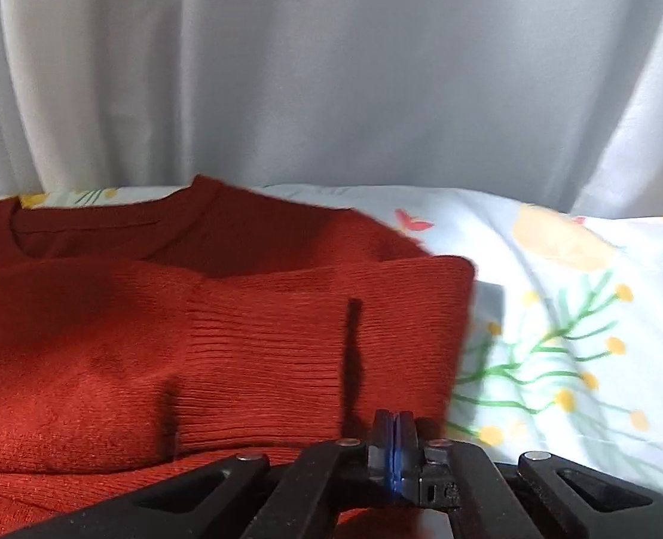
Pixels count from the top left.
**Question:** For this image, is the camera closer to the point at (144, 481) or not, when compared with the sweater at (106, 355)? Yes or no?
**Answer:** yes

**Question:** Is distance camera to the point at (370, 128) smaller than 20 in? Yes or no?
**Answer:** yes

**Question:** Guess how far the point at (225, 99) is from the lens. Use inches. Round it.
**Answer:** 13 in

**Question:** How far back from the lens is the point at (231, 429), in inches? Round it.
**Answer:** 6 in

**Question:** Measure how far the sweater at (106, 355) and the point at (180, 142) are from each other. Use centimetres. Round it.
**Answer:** 23 cm

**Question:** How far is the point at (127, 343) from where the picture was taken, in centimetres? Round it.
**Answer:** 18 cm

